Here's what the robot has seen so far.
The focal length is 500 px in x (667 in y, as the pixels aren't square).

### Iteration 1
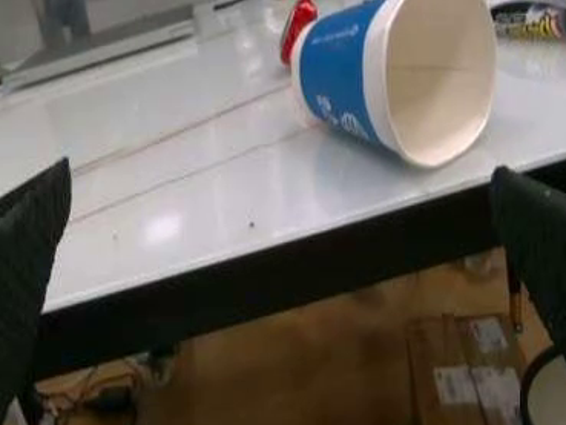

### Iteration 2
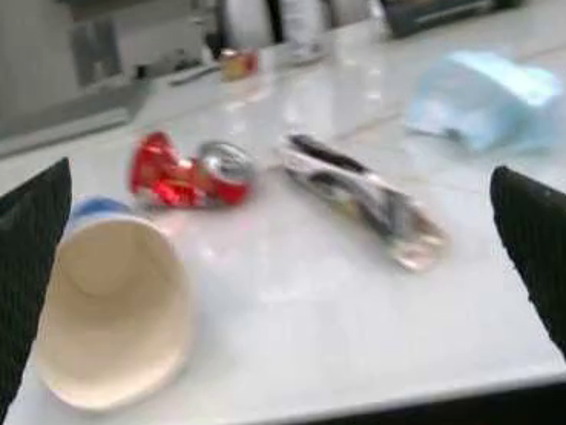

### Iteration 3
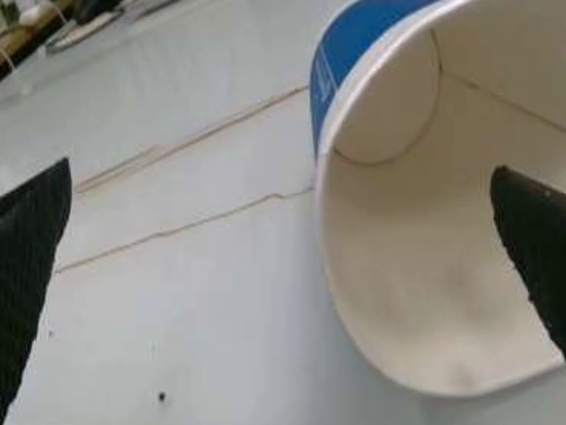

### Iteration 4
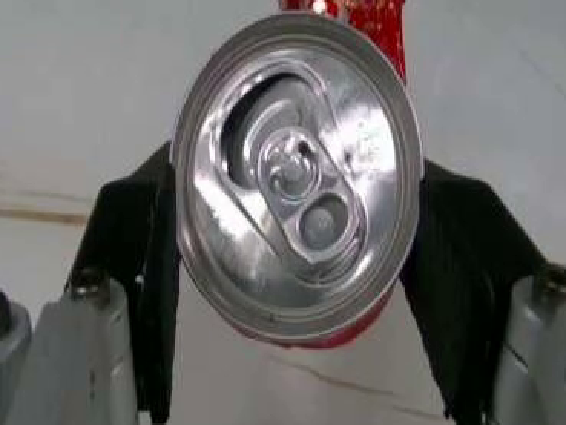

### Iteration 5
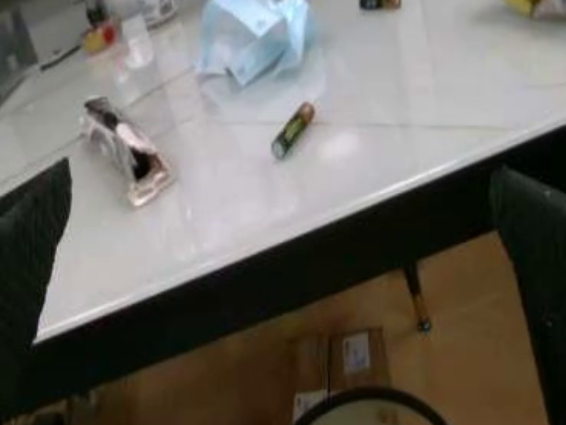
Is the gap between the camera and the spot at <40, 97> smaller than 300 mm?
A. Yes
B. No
B
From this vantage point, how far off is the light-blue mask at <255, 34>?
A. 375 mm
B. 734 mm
A
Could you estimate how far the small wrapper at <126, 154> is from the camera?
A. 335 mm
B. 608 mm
A
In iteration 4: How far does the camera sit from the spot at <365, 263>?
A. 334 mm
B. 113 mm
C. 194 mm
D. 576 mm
B
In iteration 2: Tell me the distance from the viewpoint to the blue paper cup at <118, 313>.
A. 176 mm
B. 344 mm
B
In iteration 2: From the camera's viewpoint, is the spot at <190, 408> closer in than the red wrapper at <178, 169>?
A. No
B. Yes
B
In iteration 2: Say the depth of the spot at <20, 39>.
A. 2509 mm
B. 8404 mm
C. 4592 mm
A
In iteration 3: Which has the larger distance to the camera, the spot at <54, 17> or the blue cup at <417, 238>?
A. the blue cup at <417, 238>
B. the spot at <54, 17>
B
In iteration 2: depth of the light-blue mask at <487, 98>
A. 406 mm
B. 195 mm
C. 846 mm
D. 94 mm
A
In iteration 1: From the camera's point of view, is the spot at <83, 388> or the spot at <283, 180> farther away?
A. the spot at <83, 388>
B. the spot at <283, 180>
A
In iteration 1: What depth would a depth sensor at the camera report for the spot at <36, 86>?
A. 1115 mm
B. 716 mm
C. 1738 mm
B
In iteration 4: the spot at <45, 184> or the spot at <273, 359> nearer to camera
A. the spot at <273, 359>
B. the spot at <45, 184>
A
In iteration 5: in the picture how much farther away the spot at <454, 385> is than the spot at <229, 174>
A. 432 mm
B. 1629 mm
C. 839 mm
C
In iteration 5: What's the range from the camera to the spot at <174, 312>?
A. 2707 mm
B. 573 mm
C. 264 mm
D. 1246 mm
C
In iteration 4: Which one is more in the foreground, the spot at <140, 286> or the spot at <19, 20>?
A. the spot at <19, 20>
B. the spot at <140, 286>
B
